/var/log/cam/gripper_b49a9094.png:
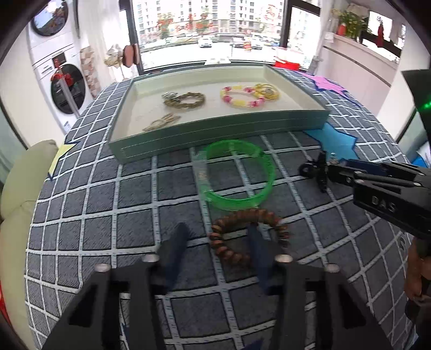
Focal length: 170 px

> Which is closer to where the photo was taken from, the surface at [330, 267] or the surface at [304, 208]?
surface at [330, 267]
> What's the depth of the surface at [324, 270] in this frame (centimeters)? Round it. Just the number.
6
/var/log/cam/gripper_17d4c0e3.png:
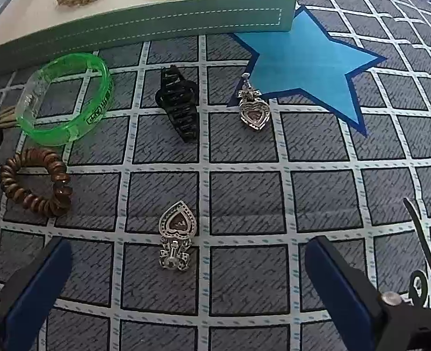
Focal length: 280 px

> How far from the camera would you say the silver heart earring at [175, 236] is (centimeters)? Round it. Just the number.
13
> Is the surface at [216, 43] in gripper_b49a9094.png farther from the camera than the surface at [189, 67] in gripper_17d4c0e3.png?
Yes.
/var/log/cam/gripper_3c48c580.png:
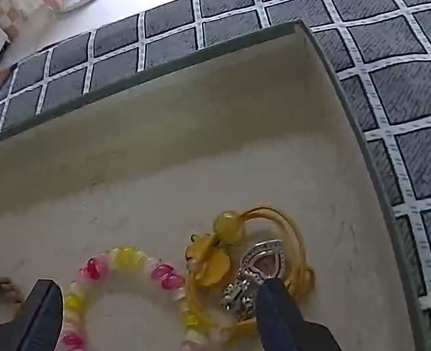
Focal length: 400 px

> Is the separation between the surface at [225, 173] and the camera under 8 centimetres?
No.
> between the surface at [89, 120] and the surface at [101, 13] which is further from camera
surface at [101, 13]
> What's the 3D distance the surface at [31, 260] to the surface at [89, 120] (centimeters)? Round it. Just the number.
8
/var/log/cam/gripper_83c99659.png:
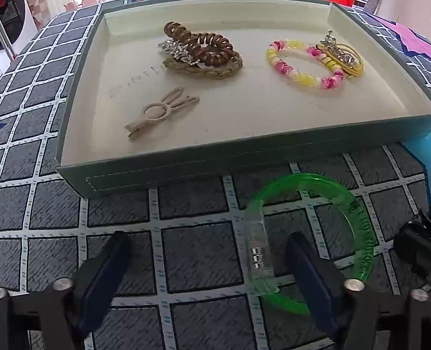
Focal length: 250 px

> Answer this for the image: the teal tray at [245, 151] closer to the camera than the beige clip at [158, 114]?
Yes.
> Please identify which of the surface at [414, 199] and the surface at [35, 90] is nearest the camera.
surface at [414, 199]
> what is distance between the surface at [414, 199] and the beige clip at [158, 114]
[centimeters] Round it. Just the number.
19
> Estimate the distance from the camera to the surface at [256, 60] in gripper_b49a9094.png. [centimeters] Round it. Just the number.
159
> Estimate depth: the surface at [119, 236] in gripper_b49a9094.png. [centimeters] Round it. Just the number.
12
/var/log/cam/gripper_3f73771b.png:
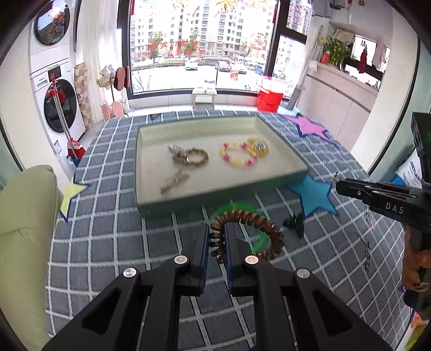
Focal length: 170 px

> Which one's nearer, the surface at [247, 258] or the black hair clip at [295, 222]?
surface at [247, 258]
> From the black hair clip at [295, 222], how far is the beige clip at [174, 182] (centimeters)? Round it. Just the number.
19
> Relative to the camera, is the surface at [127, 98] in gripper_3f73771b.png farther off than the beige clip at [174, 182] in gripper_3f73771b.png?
Yes.
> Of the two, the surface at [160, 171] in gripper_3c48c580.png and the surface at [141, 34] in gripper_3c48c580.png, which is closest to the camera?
surface at [160, 171] in gripper_3c48c580.png
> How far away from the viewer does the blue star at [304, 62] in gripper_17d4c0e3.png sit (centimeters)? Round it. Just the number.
18
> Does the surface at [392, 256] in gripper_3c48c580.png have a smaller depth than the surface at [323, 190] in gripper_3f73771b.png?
Yes.
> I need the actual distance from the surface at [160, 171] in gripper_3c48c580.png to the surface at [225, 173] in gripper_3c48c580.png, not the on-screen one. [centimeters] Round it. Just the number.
3
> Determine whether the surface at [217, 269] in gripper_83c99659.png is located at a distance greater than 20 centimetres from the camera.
No.
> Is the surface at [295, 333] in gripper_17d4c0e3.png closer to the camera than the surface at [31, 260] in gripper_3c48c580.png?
Yes.
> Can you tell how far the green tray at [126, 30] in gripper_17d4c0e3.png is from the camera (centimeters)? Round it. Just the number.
18
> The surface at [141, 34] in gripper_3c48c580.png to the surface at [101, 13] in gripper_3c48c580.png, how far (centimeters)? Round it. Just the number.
135
